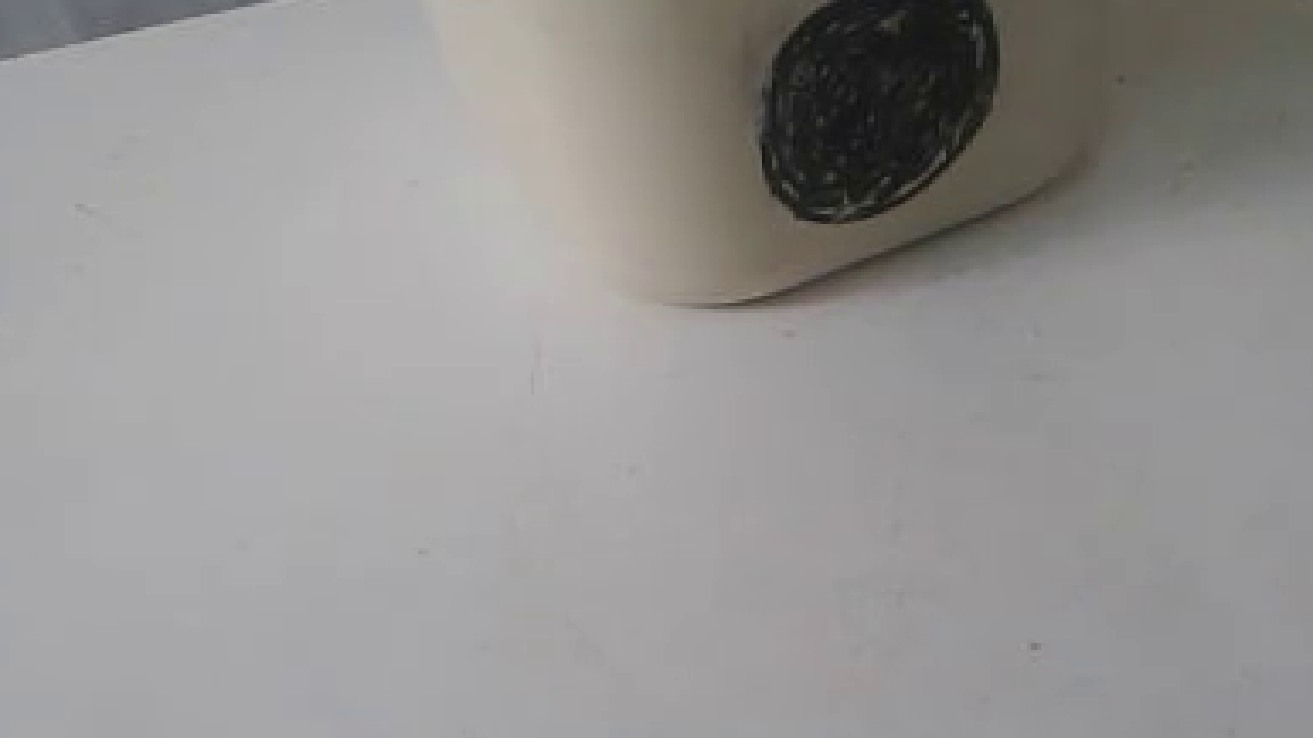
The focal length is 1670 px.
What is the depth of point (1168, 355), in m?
0.419
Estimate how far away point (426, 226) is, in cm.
53.7
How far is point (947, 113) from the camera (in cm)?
44.4
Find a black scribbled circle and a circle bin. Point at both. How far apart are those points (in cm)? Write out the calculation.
Black scribbled circle: pixel (879, 96), depth ~ 43.2 cm
Circle bin: pixel (753, 79), depth ~ 41.4 cm
Gap in the image plane ~ 3.3 cm
Depth gap = 43.2 - 41.4 = 1.8 cm
Straight-line distance = sqrt(gap in the image plane**2 + depth gap**2) = sqrt(3.3**2 + 1.8**2) = 3.8 cm
